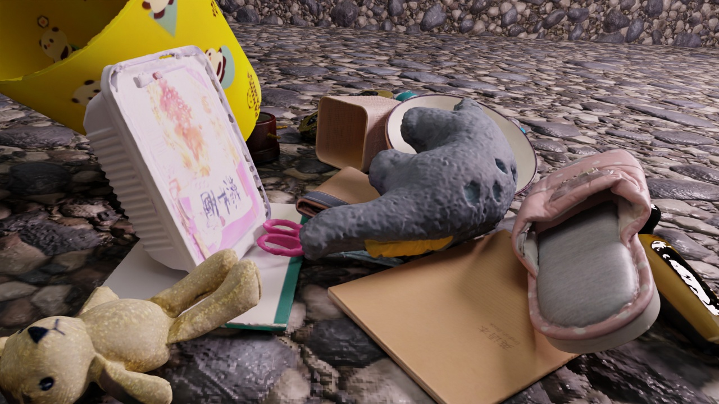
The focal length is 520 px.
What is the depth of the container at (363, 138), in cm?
70.2
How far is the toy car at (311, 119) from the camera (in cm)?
79.8
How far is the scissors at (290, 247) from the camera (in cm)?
45.3
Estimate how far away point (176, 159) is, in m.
0.39
